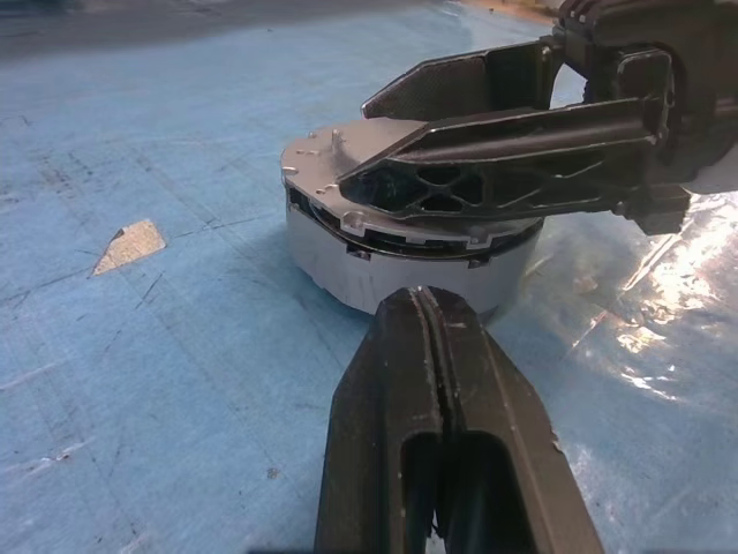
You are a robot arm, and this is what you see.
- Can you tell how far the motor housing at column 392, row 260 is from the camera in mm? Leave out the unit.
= 135
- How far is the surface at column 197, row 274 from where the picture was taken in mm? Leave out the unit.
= 171
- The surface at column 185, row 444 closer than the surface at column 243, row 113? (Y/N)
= Y
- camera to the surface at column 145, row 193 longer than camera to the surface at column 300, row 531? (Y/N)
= Y
